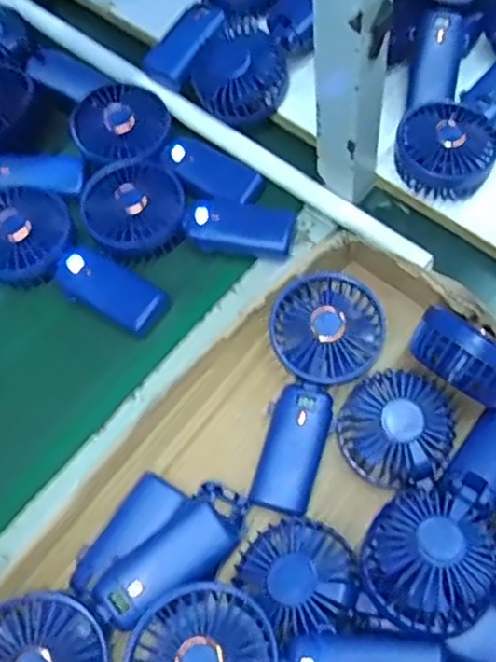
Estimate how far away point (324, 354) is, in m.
0.47
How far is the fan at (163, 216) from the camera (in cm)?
56.5
